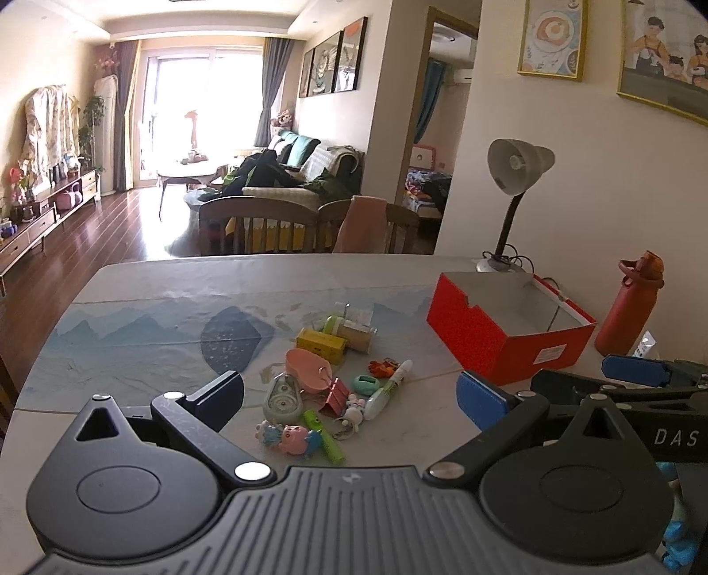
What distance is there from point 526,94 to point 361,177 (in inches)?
58.78

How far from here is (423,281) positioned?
0.80 metres

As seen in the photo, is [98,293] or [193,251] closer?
[98,293]

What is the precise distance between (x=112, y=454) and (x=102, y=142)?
5.09 metres

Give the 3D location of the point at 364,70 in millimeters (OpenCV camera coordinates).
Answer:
(114, -1709, 2120)

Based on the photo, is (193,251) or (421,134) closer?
(193,251)

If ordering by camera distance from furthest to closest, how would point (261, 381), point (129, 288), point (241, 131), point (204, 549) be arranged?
1. point (241, 131)
2. point (129, 288)
3. point (261, 381)
4. point (204, 549)

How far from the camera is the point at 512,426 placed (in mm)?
74

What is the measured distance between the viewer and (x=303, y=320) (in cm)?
58.7

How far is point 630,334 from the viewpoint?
0.55m

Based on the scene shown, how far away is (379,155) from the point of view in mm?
2235

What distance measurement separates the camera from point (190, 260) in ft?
2.37

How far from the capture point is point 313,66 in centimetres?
328.2

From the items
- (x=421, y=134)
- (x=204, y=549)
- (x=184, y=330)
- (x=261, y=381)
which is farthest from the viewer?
(x=421, y=134)

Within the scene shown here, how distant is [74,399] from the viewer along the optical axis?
12.72 inches

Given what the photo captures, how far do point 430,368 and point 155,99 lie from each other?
5.19m

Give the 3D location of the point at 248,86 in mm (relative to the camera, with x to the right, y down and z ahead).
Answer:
(-1504, -3060, 4032)

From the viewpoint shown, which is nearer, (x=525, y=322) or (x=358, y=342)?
(x=358, y=342)

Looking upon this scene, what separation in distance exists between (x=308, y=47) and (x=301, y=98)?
0.76 meters

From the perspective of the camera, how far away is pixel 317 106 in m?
3.27

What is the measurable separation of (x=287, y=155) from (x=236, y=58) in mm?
2146

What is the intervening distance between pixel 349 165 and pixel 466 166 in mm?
1106

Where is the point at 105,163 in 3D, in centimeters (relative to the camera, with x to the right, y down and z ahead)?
(-345.7, -183.5, 346.1)
